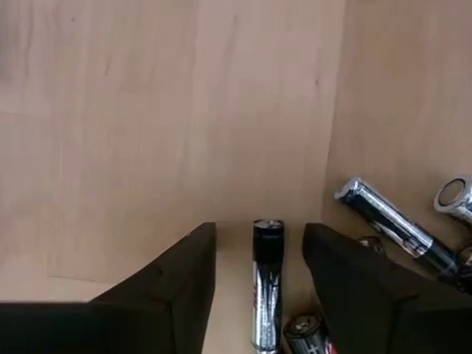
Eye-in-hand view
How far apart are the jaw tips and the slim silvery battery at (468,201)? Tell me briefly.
Estimated at 59 millimetres.
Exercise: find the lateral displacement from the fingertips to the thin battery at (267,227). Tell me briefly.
Looks like 2 millimetres to the left.
